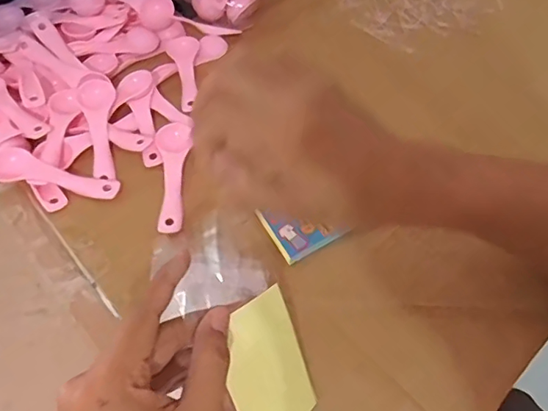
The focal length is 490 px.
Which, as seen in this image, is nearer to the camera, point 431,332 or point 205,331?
point 205,331

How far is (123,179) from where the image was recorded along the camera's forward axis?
0.45 meters

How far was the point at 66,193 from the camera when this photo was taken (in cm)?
44.3

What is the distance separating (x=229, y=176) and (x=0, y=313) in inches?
9.31

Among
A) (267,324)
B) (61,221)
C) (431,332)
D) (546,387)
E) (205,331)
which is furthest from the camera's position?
(546,387)

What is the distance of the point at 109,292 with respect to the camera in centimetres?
39.3

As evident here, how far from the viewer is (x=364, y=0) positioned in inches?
22.66

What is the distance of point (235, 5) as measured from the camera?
0.56 meters

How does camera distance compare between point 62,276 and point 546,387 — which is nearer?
point 62,276

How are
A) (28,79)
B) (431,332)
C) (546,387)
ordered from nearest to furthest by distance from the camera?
(431,332), (28,79), (546,387)

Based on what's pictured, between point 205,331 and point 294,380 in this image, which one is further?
point 294,380

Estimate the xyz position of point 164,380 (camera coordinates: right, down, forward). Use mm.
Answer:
(-61, 98, 282)

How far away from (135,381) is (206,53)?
0.40m

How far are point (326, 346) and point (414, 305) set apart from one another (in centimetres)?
7.7

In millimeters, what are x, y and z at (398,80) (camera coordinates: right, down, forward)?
(133, -133, 514)

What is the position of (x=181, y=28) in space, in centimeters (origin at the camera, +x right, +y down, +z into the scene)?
(-10.5, -20.2, 55.6)

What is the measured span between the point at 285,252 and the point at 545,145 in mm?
295

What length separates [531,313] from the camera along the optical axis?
371 mm

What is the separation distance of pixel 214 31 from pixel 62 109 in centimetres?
18.4

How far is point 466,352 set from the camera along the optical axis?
1.217 feet

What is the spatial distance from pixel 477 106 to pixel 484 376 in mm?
269

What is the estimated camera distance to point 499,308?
375 millimetres

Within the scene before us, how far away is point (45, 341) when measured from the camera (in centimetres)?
37.4
